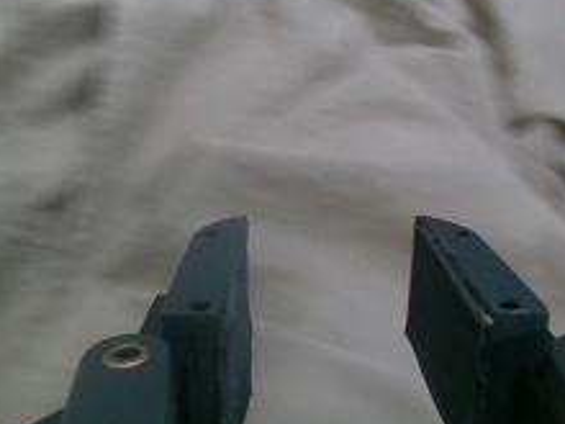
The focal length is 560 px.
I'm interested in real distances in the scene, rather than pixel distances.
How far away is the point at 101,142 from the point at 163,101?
2.8 centimetres

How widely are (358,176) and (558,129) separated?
0.172 meters

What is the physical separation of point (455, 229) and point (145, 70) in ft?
0.474

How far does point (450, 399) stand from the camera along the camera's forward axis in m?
0.084

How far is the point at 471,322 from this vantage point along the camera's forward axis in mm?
77

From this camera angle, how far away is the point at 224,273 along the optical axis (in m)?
0.083

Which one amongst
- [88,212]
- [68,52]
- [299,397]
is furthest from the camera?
[68,52]

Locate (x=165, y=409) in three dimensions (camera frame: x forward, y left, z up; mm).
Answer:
(59, 12, -21)

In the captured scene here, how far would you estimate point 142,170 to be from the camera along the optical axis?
0.605 feet

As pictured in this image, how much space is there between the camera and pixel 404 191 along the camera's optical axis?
18.8 centimetres

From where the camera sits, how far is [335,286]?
16.5cm

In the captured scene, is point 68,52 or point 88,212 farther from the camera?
point 68,52

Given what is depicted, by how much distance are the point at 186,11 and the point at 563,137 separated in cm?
20.7

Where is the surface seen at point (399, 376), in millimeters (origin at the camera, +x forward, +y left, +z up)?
(146, -31, -43)

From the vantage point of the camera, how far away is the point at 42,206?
174 millimetres

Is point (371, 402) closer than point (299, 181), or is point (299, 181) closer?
point (371, 402)

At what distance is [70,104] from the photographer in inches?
7.93

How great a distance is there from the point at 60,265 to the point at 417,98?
0.474 feet

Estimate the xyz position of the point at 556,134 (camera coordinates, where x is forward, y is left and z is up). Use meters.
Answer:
(0.297, -0.145, 0.041)

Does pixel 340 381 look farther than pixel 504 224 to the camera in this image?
No

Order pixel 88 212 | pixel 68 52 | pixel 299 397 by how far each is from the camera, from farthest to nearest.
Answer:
1. pixel 68 52
2. pixel 88 212
3. pixel 299 397

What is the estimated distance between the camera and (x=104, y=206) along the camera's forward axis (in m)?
0.177
